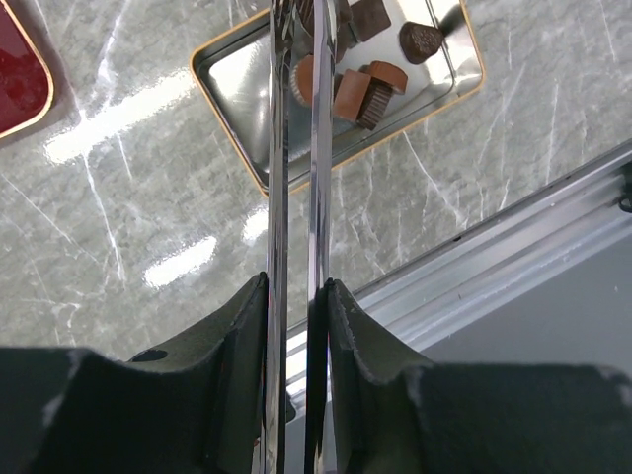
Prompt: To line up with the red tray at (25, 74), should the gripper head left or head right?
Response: Left

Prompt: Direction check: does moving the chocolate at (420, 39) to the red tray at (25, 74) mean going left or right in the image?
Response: Left

